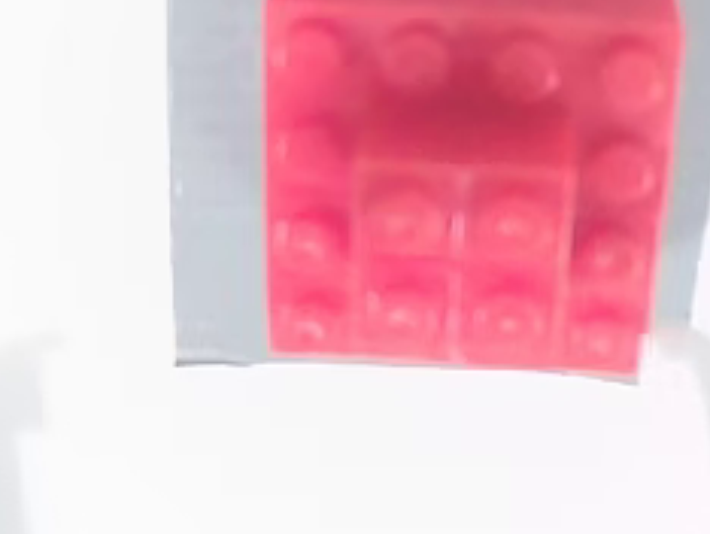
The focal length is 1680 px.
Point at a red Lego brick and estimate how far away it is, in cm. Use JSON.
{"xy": [471, 83], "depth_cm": 12.6}
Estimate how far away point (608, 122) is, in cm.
12.8
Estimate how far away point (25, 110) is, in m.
0.152
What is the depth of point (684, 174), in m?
0.153
